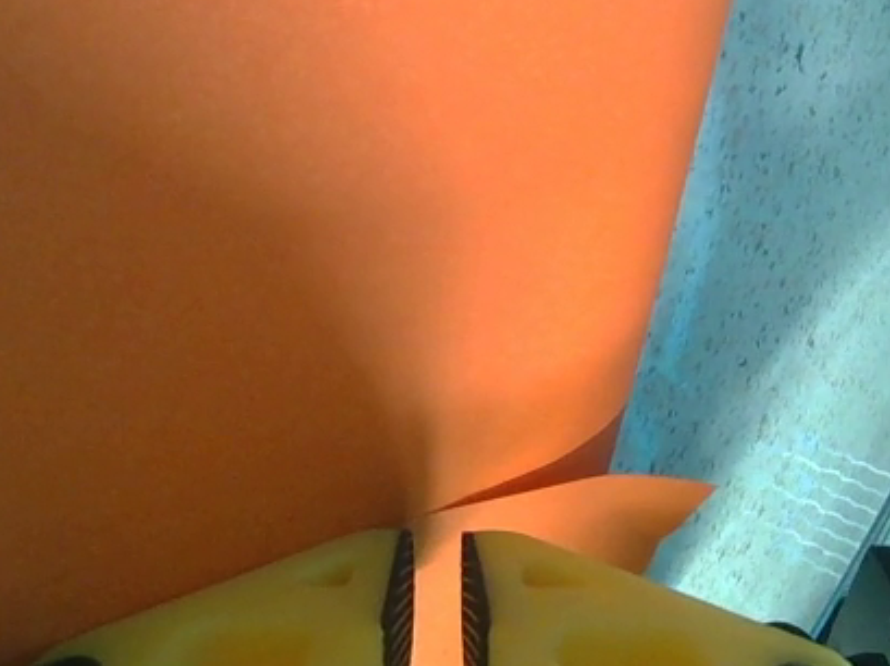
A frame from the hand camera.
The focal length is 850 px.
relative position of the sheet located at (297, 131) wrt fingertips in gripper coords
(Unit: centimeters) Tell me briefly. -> Shift 1.1 centimeters to the left, 5.1 centimeters up and 0.2 centimeters back.
